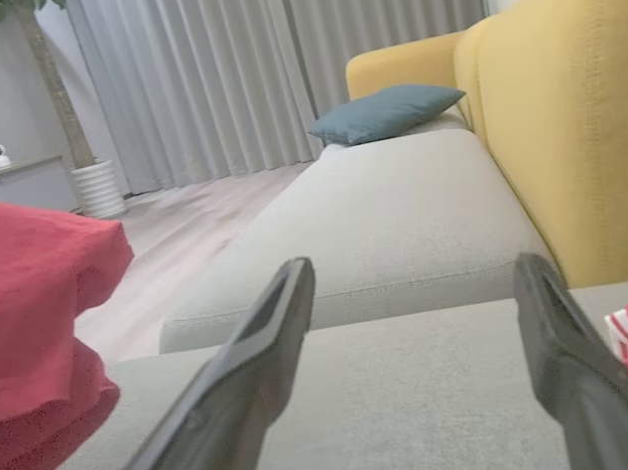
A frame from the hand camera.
Query: Estimate depth: the spot at pixel (x=275, y=142). Measure in cm.
Result: 393.5cm
Query: Estimate depth: the spot at pixel (x=608, y=79). Measure in cm.
Result: 44.4cm
Query: Estimate depth: the spot at pixel (x=443, y=452). Measure in cm.
Result: 27.0cm
Query: Estimate depth: the spot at pixel (x=504, y=39). Measure in cm.
Result: 90.2cm
Query: Estimate depth: the spot at pixel (x=411, y=440). Measure in cm.
Result: 28.7cm
Query: Estimate depth: the spot at pixel (x=221, y=5). Measure in cm.
Result: 368.6cm
Query: Is the spot at pixel (x=113, y=190) less than 200cm away from where the picture was taken? Answer yes or no.
Result: No
